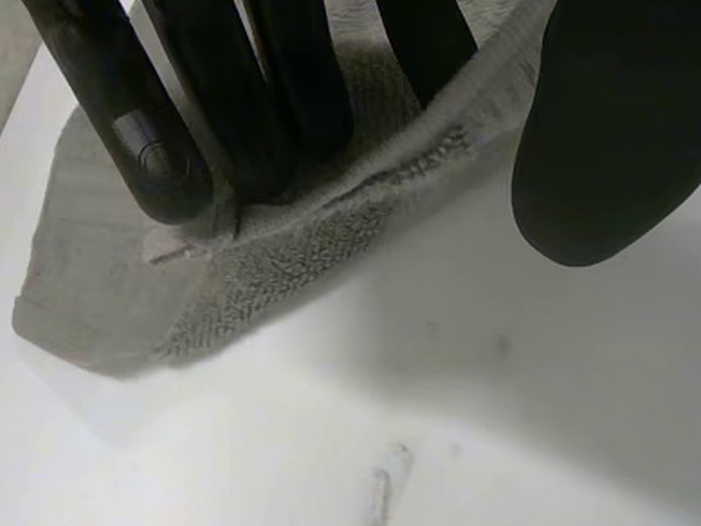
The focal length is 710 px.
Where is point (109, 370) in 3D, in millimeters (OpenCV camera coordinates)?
(-109, 48, 327)

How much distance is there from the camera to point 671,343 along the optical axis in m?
0.150

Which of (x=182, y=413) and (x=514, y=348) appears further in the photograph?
(x=182, y=413)

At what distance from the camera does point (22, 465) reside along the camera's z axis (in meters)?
0.368

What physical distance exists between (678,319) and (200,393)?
0.572ft

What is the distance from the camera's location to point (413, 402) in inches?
7.56

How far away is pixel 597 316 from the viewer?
0.536 feet

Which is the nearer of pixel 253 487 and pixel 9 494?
pixel 253 487

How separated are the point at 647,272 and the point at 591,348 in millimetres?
21

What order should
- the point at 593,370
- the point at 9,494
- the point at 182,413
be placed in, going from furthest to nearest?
the point at 9,494 > the point at 182,413 > the point at 593,370

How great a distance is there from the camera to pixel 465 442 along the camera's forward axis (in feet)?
0.581

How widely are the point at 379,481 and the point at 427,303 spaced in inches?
1.95

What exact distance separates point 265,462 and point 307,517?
0.088ft

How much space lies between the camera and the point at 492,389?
176mm

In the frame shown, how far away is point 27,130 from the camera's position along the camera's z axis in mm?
579

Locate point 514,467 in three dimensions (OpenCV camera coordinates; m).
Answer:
(0.038, 0.048, 0.166)

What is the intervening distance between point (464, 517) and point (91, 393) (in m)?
0.222

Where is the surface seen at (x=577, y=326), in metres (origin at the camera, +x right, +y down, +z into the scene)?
(0.053, 0.015, 0.166)

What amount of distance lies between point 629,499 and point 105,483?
0.737 feet

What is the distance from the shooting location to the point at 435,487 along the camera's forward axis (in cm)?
18.0

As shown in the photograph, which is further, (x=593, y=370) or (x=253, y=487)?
(x=253, y=487)

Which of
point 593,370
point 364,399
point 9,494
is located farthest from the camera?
point 9,494

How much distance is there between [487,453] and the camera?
0.172m
